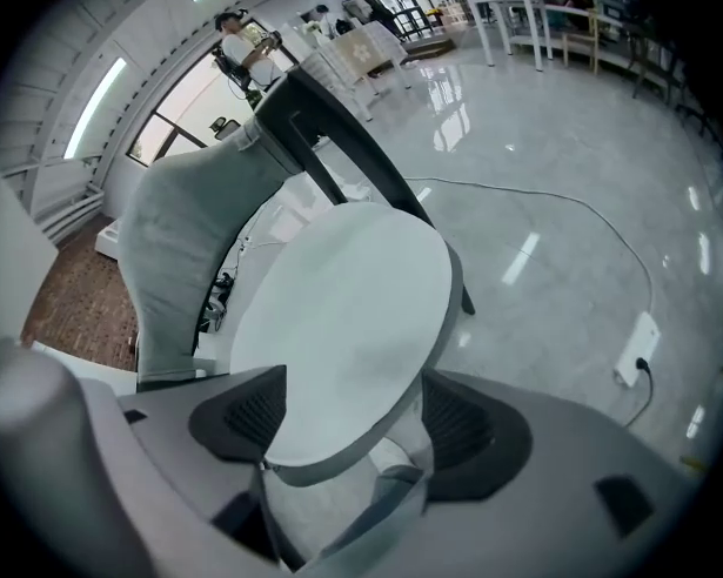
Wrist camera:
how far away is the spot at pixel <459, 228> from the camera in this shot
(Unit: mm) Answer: 571
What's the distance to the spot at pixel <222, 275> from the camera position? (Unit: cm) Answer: 146.9
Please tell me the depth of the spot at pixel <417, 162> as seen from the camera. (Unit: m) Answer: 0.764
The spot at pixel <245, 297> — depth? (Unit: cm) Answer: 127.1
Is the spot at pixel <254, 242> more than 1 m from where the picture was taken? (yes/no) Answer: Yes
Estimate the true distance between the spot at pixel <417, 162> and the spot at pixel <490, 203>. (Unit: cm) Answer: 44.3
